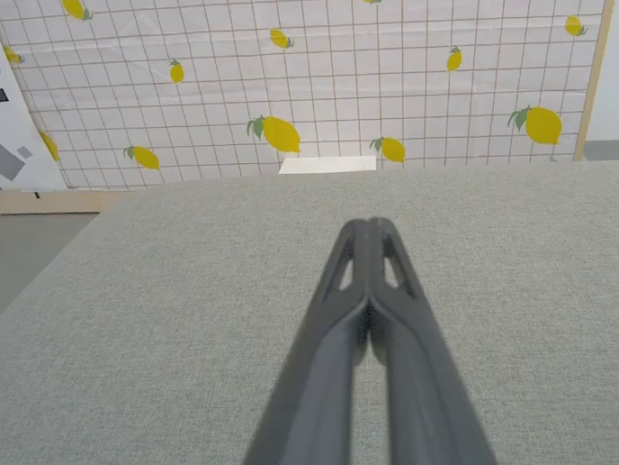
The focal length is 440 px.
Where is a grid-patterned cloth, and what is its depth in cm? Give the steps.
Position in the image: (362, 85)
Endpoints: (15, 68), (598, 32)
Size in pixels = sqrt((598 - 15)^2 + (68 - 32)^2) = 584 px
True size ≈ 123.5 cm
Distance from the camera = focal length * true size / size in pixels = 440 * 123.5 / 584 = 93.0 cm
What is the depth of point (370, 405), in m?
0.244
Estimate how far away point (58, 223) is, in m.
1.122
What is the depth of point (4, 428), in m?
0.256
